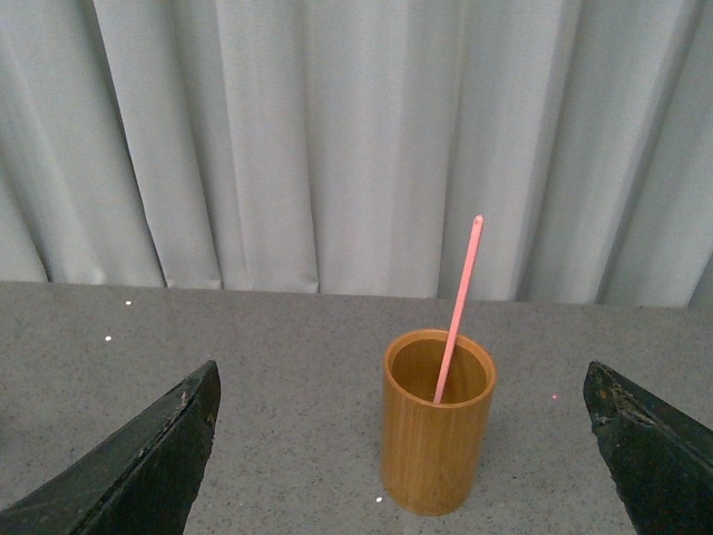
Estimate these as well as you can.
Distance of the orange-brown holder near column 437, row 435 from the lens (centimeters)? Estimated at 30.9 cm.
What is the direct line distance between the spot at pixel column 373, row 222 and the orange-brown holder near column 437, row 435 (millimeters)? Around 328 mm, point to point.
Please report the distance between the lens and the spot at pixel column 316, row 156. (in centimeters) 56.4 cm, roughly.
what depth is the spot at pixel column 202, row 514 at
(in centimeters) Depth: 36.1 cm.
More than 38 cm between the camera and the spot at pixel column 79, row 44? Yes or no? Yes
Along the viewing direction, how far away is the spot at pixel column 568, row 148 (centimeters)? Somewhere near 56.9 cm.
